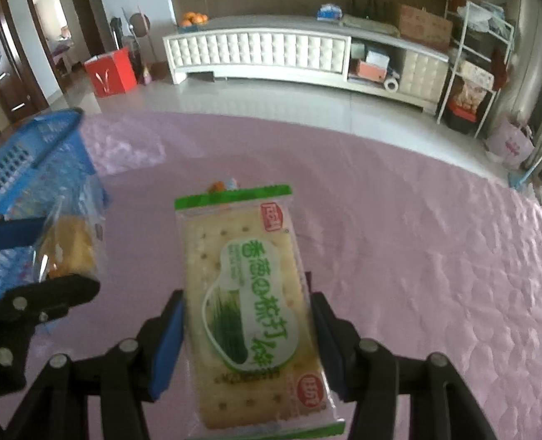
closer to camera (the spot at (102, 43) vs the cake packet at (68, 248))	the cake packet at (68, 248)
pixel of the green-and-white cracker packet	(251, 306)
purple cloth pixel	(434, 260)
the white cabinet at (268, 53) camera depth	124 cm
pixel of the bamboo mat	not visible
